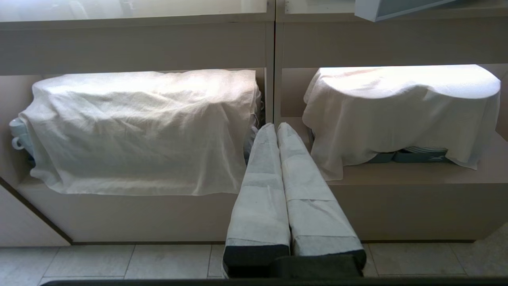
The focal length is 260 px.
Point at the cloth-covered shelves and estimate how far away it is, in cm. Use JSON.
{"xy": [134, 126], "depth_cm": 79.5}
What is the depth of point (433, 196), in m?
0.856
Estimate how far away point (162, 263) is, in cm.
107.1
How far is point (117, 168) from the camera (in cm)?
85.0
